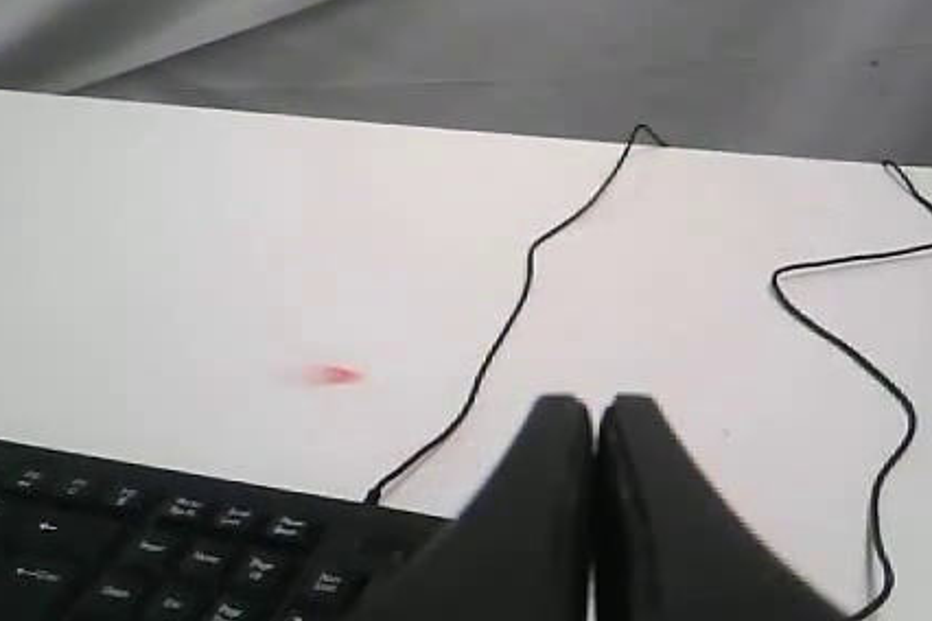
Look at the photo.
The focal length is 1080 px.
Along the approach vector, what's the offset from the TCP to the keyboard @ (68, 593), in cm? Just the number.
17.7
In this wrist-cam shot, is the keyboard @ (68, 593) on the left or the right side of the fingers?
left
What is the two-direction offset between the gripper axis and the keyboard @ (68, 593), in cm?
left by 15.8, down by 15.0
